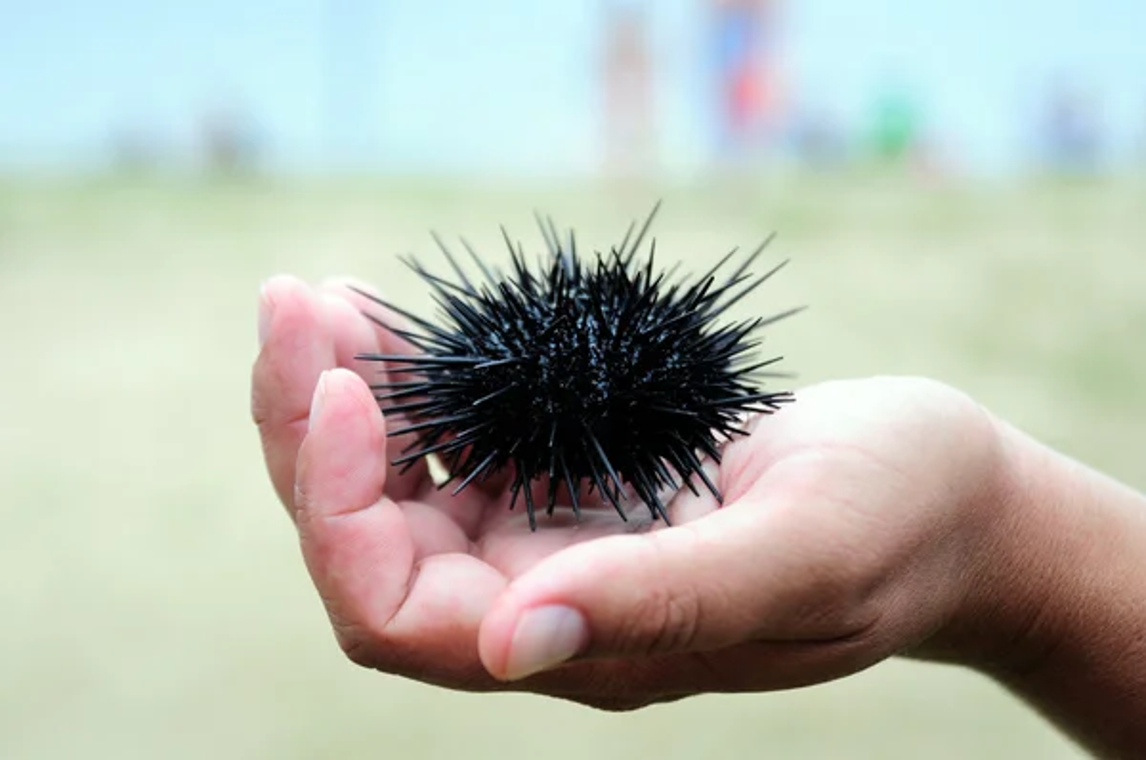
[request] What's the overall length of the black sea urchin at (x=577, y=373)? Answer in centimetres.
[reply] 8 cm
